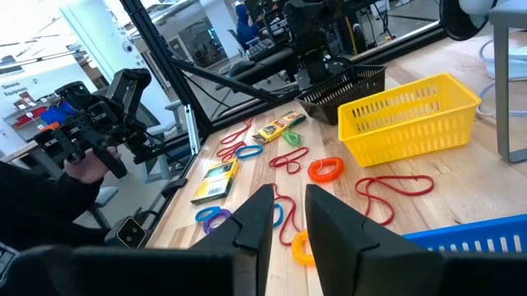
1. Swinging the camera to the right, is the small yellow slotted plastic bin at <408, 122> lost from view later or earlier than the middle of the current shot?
later
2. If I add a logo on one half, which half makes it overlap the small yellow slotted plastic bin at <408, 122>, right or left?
right
